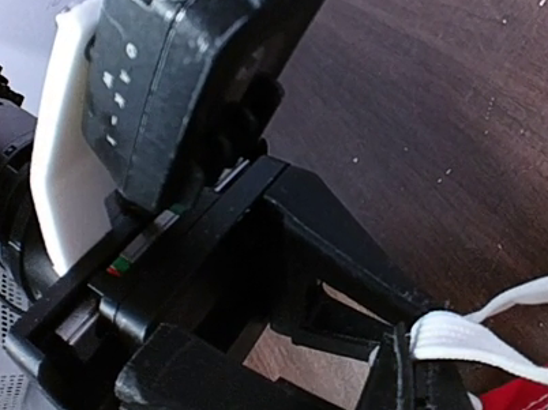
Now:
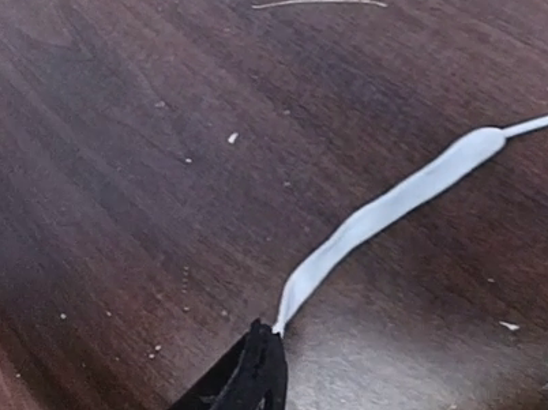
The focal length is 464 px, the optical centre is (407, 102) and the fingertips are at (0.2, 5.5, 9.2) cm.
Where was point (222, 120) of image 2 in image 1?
out of view
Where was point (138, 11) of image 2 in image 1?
out of view
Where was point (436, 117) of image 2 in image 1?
out of view
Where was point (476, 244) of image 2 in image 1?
out of view
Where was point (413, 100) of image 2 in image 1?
out of view
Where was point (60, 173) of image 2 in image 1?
[381, 49]
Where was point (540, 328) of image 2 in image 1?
out of view
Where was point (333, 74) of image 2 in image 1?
out of view
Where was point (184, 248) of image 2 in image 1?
[493, 83]
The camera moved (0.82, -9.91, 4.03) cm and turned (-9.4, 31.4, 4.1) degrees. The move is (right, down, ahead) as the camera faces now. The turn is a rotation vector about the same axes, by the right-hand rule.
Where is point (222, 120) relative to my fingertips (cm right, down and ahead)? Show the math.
Same point in image 1: out of view, so can't triangulate
Depth ≈ 17.0 cm
Right of the camera ≈ -7.2 cm
Down from the camera ≈ 0.7 cm
Offset = (right, down, depth) − fingertips = (-7.2, 0.7, 17.0) − (0.2, 5.5, 9.2) = (-7.4, -4.8, 7.8) cm
If I closed now, would that point be between the fingertips? no
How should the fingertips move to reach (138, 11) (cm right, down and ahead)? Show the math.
Same point in image 1: out of view, so can't triangulate
Depth ≈ 18.7 cm
Right of the camera ≈ -12.5 cm
Down from the camera ≈ -4.2 cm
Offset = (right, down, depth) − fingertips = (-12.5, -4.2, 18.7) − (0.2, 5.5, 9.2) = (-12.7, -9.7, 9.5) cm
If I closed now, would that point be between the fingertips? no
